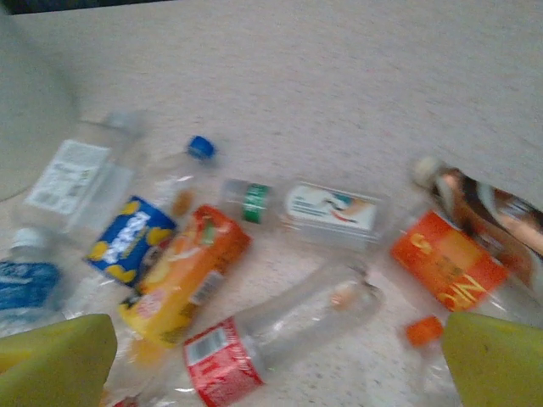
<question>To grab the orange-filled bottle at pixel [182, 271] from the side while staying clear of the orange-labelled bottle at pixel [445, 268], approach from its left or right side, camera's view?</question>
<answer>Left</answer>
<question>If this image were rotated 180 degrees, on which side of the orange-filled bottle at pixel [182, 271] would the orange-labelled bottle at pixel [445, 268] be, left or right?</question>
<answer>Left</answer>
